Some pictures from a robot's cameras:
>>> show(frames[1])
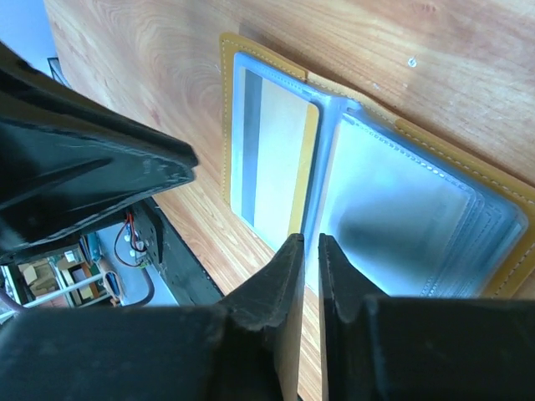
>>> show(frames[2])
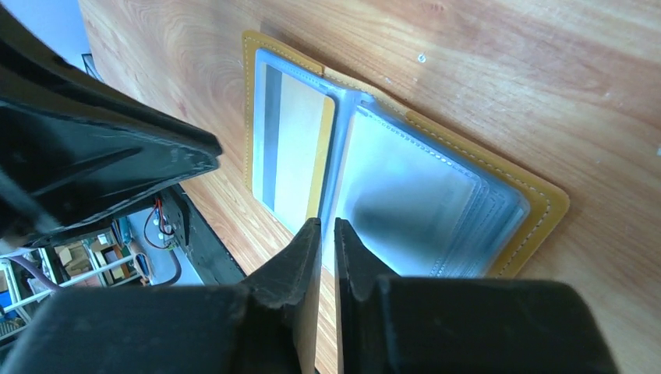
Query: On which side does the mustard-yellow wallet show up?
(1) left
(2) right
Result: 2
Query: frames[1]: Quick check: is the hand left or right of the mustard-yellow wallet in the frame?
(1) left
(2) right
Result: 1
